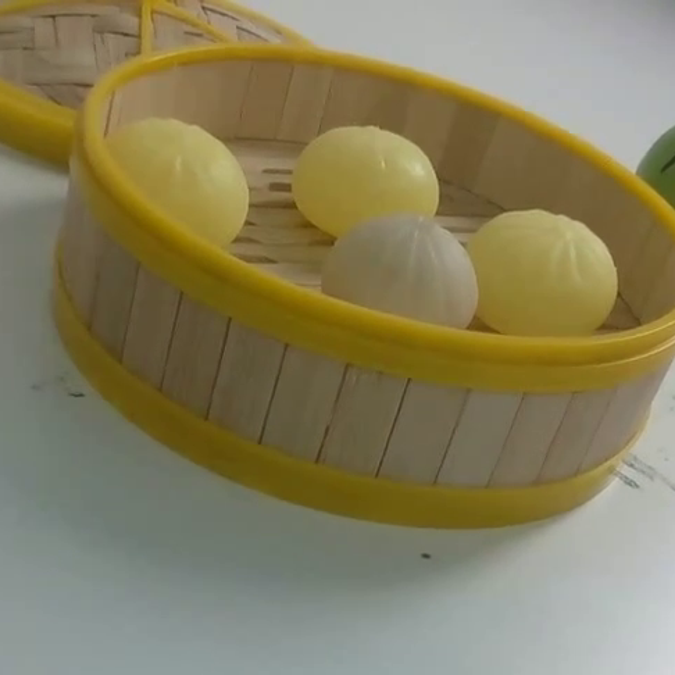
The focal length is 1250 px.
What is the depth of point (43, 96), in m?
0.53
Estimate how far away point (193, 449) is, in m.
0.39
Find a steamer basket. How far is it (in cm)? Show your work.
Location: (343, 415)
Endpoints: (65, 203), (666, 374)
Apparent size = √((666 − 65)² + (374 − 203)²) = 625 px
Physical size ≈ 19.9 cm
Depth = focal length × physical size ÷ apparent size = 1250 × 19.9 ÷ 625 = 39.8 cm
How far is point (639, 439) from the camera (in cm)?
46.4
